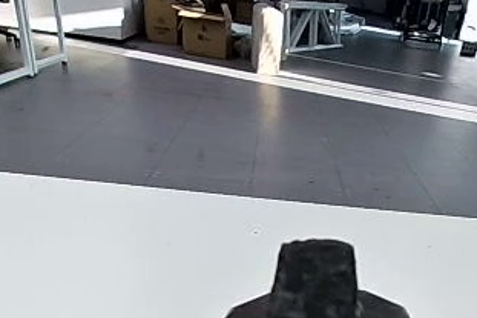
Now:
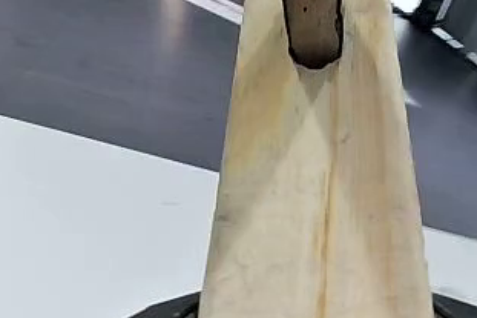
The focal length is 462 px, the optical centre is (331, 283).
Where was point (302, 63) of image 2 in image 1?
moved
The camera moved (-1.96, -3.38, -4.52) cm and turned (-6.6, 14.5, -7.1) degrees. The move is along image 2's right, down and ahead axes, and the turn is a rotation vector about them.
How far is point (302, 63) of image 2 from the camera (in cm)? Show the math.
Match in image 1: it moved, so can't triangulate
Depth: about 10.5 cm
